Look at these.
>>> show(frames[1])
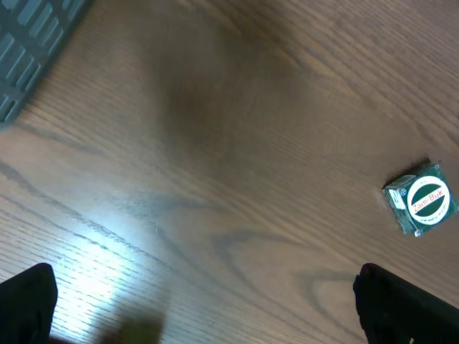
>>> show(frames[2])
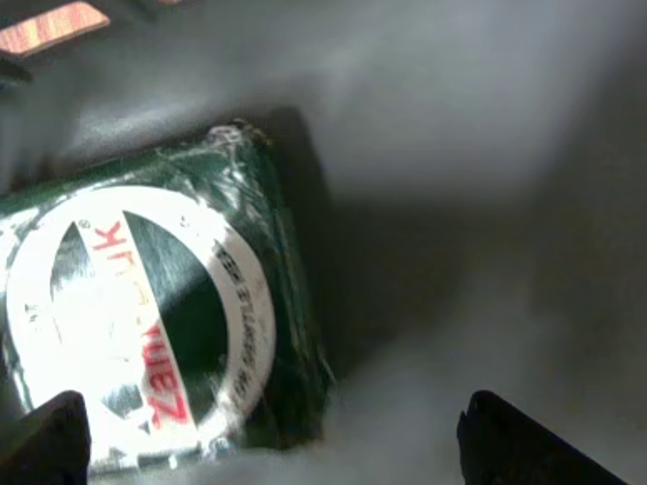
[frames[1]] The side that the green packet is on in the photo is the right.
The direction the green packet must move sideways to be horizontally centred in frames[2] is right.
